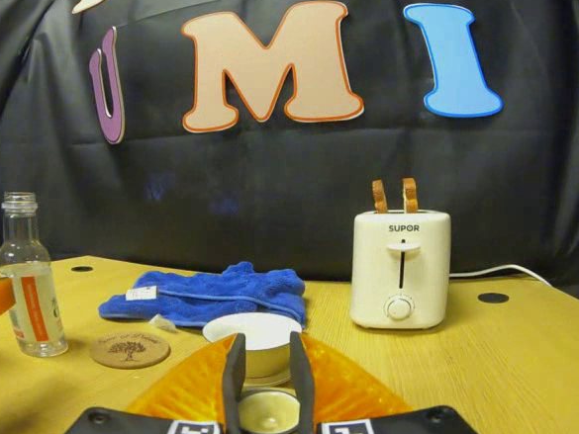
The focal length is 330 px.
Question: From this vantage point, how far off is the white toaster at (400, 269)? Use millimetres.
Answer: 363 millimetres.

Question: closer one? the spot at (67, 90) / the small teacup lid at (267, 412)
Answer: The small teacup lid at (267, 412).

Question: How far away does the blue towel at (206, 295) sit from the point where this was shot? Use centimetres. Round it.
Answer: 43 centimetres.

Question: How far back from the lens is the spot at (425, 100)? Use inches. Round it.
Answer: 21 inches.

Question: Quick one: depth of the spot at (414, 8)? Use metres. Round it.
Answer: 0.50 metres.

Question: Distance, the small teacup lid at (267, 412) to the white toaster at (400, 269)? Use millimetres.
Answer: 301 millimetres.

